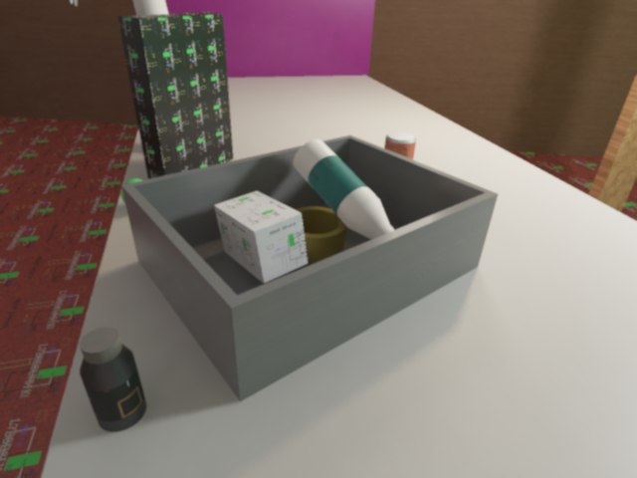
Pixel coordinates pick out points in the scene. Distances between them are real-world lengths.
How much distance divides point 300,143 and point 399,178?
456mm

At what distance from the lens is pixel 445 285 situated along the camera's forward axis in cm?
59.2

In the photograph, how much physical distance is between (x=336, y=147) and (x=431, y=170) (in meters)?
0.186

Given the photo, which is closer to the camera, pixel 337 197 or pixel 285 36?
pixel 337 197

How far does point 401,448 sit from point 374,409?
45mm

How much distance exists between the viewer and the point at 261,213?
0.562 meters

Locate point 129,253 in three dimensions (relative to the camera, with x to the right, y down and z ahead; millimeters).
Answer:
(-281, 22, 634)

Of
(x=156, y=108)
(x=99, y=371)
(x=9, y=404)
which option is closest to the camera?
(x=99, y=371)

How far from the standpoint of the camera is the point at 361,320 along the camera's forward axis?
0.494m

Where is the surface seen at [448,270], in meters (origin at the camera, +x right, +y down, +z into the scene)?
(0.176, 0.043, 0.578)

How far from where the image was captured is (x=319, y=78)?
182.8 centimetres

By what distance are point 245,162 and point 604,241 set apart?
1.987 ft

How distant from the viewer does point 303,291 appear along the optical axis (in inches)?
15.94

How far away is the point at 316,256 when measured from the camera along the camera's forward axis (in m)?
0.608

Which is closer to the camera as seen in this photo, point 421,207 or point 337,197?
point 337,197

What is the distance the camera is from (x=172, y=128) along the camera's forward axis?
79.7cm

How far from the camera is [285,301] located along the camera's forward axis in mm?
395
